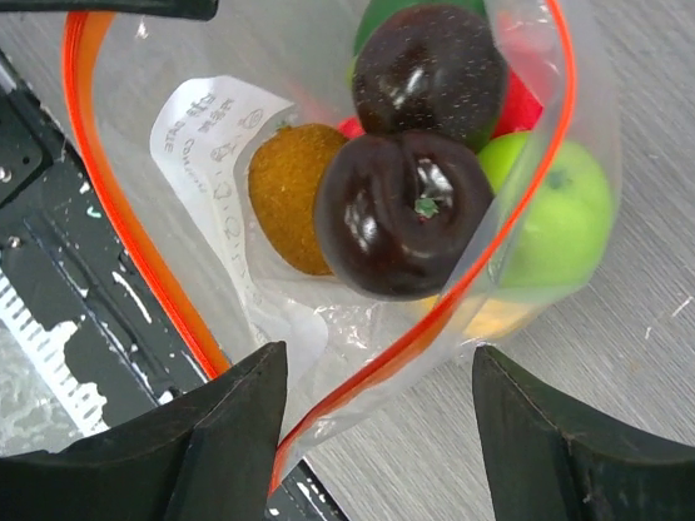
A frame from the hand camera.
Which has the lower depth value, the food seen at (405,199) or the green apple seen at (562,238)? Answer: The food
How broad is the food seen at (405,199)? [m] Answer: 0.054 m
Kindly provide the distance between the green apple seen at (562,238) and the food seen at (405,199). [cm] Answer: 8.6 cm
